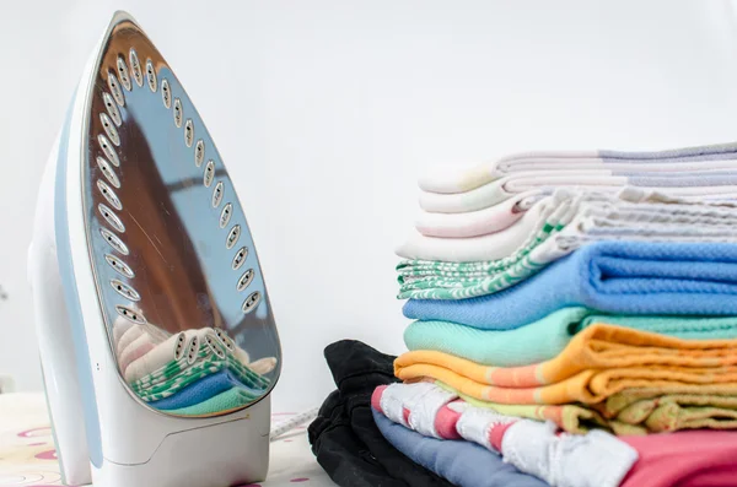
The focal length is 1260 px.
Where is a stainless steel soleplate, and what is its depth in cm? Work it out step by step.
Pixel: (167, 232)
Edges: (116, 22), (215, 412)
Size in pixels = sqrt((215 - 116)^2 + (412 - 22)^2) = 402 px
True size ≈ 22.0 cm
Distance from the camera = focal length * true size / size in pixels = 1260 * 22.0 / 402 = 69.0 cm
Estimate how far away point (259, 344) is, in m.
0.722
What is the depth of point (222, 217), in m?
0.727
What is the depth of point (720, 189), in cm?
63.9
